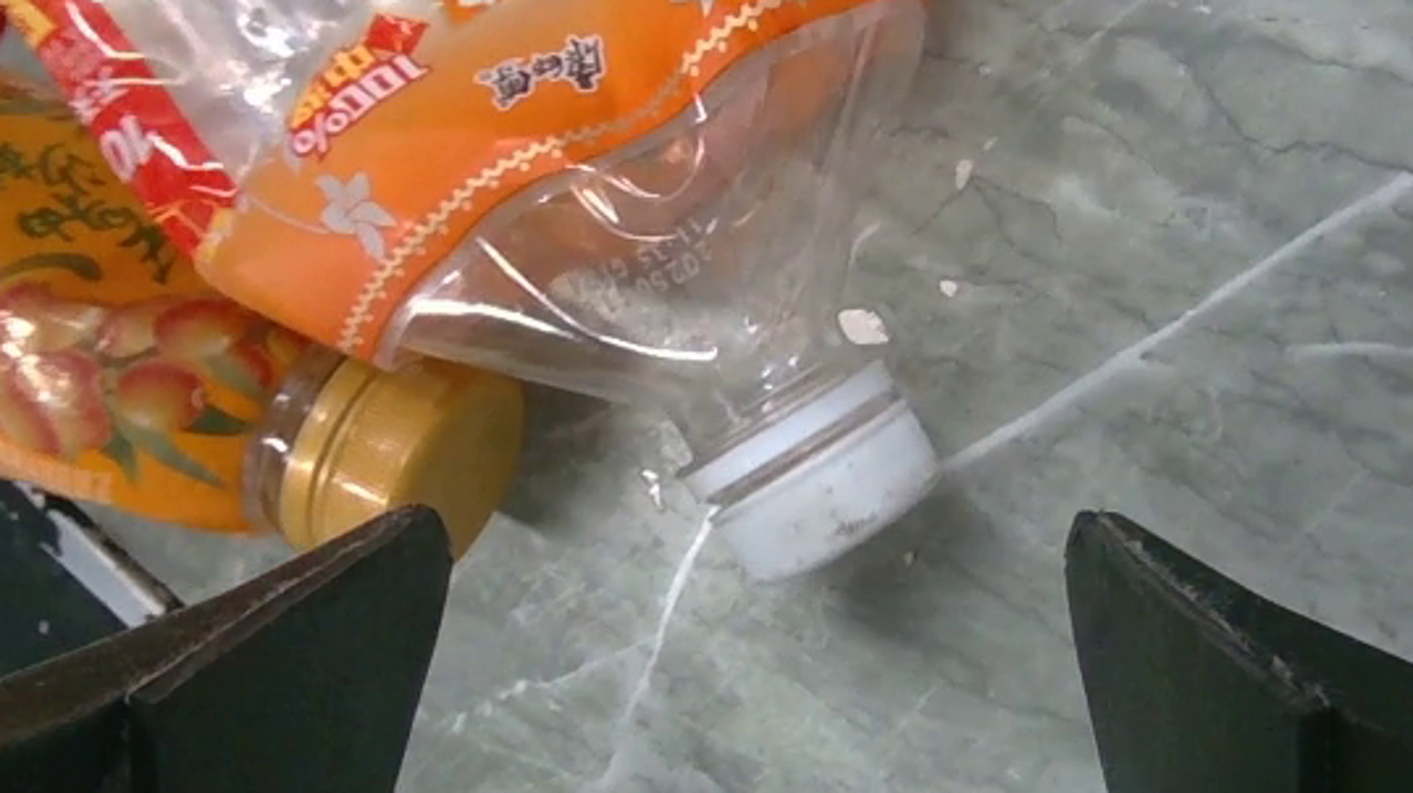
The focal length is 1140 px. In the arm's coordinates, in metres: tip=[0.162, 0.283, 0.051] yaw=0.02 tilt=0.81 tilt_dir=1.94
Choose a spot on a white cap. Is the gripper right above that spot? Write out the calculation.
White cap: pixel (847, 447)
Where the gripper would land: (756, 534)
Gap right in the picture ≈ 0.014 m
Gap up in the picture ≈ 0.013 m
Picture right, in the arm's axes = (cos(yaw), sin(yaw)) = (cos(0.02), sin(0.02)) = (1.000, 0.020)
Picture up, in the arm's axes = (-sin(yaw), cos(yaw)) = (-0.020, 1.000)
Move = gap right × picture right + gap up × picture up = 0.014 × (1.000, 0.020) + 0.013 × (-0.020, 1.000) = (0.014, 0.013) m
Goal = tip + move = (0.162, 0.283) + (0.014, 0.013) = (0.176, 0.296) m
Distance to move = √(0.014² + 0.013²) = 0.019 m
Lined up (within 0.02 m)? 0.019 < 0.02, so yes
